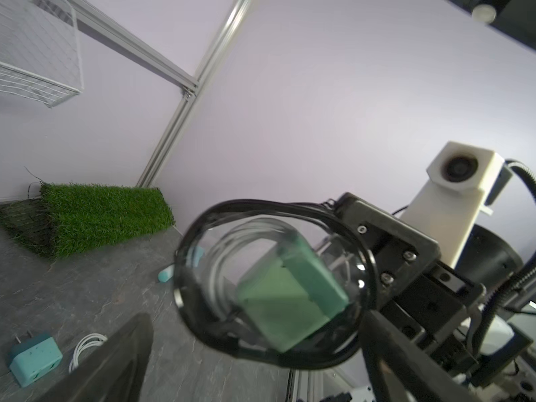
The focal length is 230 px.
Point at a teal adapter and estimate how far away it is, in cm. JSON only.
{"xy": [35, 356], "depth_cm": 29.6}
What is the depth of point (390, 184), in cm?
63.9
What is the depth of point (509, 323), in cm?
34.3
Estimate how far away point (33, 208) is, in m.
0.474
